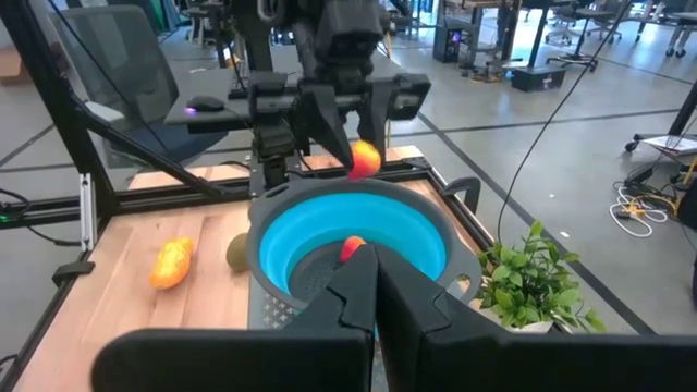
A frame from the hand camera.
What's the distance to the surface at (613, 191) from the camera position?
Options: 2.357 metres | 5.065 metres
2.357 metres
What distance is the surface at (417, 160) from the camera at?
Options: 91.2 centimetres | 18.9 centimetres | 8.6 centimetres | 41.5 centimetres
91.2 centimetres
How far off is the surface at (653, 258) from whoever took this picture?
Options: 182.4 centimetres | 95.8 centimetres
182.4 centimetres
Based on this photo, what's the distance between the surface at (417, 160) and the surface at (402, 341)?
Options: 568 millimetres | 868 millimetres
868 millimetres
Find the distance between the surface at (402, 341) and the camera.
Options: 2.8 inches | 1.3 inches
2.8 inches
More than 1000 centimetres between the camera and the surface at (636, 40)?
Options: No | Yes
No
